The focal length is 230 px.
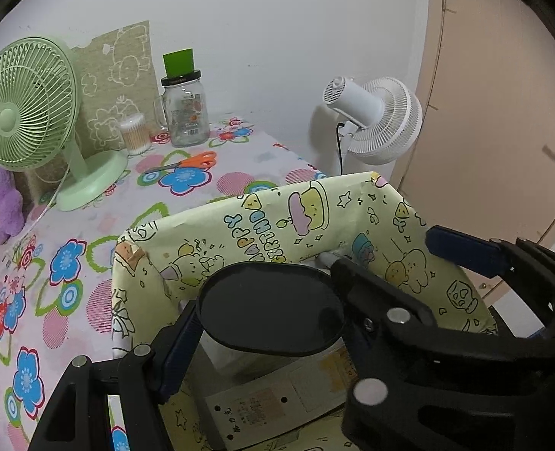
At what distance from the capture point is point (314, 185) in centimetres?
15.9

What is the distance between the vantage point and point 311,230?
0.18 metres

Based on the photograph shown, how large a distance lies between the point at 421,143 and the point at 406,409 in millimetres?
1212

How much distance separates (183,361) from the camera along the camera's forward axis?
7.5cm

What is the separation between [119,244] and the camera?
117 mm

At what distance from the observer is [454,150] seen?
0.80 meters

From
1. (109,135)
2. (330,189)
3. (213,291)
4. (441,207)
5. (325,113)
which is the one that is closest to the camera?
(213,291)

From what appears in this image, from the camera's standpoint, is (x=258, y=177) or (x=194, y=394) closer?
(x=194, y=394)

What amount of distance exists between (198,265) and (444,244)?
0.546ft

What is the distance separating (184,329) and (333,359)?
10.6 centimetres

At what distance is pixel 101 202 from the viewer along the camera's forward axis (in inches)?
11.88

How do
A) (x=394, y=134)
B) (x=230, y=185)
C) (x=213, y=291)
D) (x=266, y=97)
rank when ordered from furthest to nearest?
(x=266, y=97)
(x=394, y=134)
(x=230, y=185)
(x=213, y=291)

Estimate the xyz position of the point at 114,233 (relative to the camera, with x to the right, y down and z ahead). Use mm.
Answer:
(-215, 7, 255)

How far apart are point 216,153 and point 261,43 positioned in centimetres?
34.5

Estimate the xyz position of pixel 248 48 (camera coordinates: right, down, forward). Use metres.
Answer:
(-0.065, -0.435, 0.449)

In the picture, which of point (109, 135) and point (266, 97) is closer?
point (109, 135)

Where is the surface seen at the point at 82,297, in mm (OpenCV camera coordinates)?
(-222, 77, 188)

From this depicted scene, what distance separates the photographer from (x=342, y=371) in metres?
0.13

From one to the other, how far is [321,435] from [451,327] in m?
0.11

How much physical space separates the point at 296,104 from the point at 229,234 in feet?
2.02

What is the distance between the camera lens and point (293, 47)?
49.7 cm

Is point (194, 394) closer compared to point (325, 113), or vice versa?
point (194, 394)

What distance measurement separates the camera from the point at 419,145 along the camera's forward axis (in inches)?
37.50
